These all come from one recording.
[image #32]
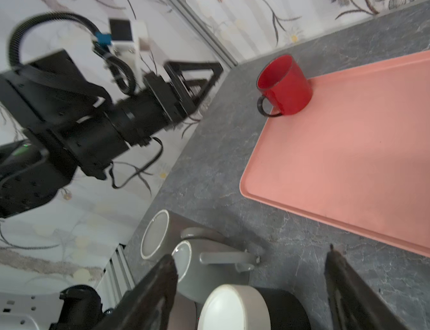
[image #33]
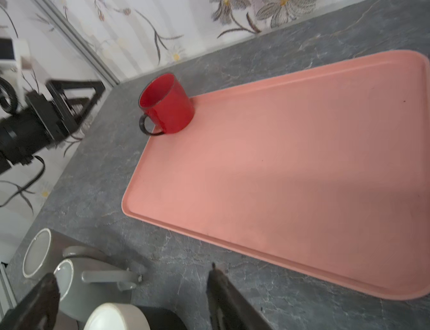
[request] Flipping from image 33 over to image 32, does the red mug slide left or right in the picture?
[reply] Right.
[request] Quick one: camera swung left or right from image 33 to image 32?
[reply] Left.
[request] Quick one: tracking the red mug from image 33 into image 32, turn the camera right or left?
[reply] Right.
